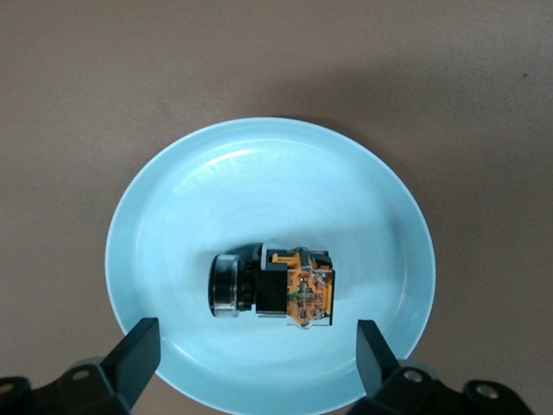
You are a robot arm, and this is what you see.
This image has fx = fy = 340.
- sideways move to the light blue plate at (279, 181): Right by 10 mm.
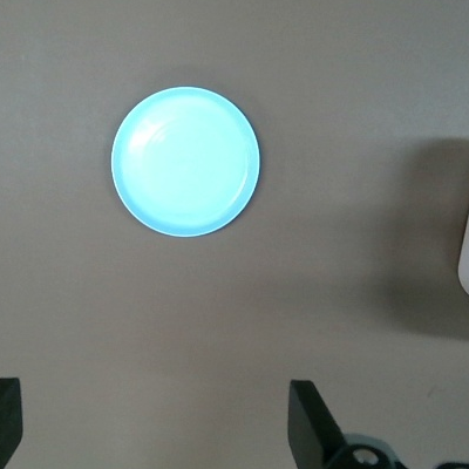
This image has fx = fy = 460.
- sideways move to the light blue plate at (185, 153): Right by 13 mm.
